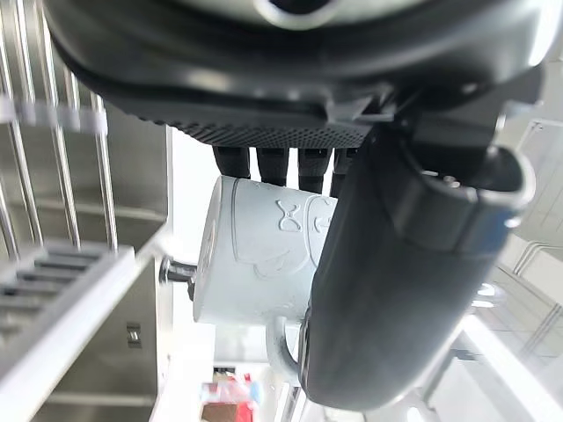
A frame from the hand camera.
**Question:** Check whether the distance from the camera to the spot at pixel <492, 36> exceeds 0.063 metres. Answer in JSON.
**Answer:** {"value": false}

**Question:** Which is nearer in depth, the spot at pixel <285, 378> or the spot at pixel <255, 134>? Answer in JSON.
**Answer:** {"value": "spot at pixel <255, 134>"}

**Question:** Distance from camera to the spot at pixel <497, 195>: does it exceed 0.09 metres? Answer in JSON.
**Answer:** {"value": false}

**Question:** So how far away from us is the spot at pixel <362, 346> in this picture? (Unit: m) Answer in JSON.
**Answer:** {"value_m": 0.061}

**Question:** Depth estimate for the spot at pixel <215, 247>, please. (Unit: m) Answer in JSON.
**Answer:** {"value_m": 0.107}

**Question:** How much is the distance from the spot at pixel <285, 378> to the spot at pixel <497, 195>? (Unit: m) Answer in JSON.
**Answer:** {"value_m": 0.091}

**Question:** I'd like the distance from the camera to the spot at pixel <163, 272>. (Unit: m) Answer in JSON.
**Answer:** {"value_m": 0.368}

